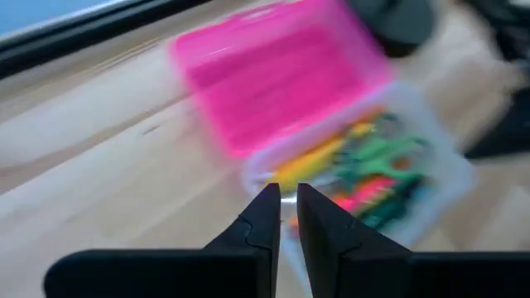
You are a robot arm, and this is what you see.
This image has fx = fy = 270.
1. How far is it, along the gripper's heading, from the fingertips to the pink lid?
Approx. 23.1 cm.
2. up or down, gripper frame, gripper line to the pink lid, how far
Approximately 4.5 cm up.
